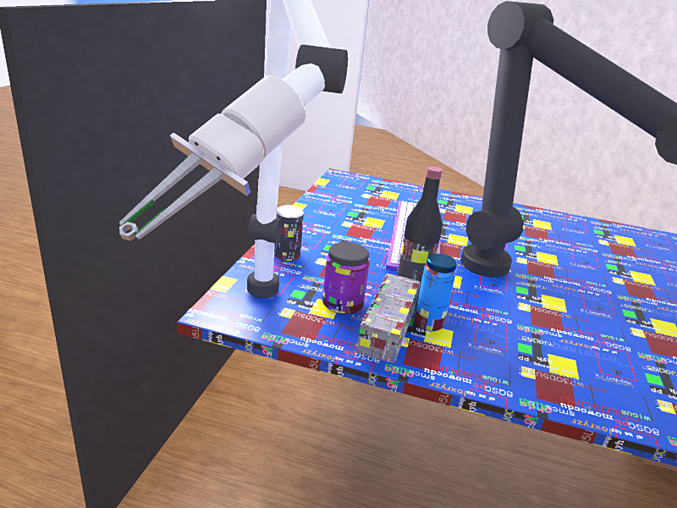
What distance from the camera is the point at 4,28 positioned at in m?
0.86

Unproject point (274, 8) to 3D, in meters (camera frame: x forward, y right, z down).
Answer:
(0.936, -0.111, -0.426)

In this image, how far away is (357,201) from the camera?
167.6 cm

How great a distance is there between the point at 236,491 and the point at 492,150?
3.943 ft

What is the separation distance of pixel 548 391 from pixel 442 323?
234 mm

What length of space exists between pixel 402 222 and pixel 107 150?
78.6 centimetres

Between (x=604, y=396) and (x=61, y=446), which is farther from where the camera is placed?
(x=61, y=446)

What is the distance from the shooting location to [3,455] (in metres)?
1.62

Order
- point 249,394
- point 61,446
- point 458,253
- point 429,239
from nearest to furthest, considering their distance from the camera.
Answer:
1. point 429,239
2. point 458,253
3. point 61,446
4. point 249,394

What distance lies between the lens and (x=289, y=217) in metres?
1.24

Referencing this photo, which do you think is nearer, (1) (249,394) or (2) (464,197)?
(2) (464,197)

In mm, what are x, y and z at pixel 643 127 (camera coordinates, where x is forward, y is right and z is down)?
(1084, 614, -255)

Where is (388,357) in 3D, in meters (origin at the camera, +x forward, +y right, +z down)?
(0.992, 0.091, 0.191)

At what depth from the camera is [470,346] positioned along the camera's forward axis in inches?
41.92

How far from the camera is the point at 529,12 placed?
1.11m

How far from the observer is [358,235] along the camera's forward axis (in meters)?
1.46

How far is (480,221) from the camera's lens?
4.250 feet

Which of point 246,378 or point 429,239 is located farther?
point 246,378

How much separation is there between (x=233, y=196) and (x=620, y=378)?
4.196ft

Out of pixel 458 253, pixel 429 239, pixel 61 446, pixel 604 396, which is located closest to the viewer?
pixel 604 396

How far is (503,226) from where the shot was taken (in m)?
1.28

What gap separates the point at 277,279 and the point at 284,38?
1.578ft

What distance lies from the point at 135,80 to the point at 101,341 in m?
0.60
